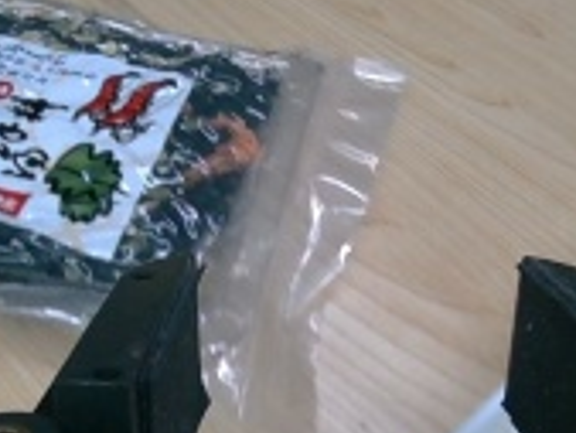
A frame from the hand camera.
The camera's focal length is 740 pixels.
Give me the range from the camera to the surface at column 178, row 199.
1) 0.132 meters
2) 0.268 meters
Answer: 2)
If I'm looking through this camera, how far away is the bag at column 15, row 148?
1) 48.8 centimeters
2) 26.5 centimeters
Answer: 2)
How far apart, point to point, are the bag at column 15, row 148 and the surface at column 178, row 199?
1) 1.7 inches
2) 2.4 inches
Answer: 2)
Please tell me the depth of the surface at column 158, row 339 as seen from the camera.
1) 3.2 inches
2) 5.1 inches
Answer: 1)
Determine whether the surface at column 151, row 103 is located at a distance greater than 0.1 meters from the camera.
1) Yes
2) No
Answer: 1)
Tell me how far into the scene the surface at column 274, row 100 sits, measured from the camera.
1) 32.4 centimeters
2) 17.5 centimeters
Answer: 1)
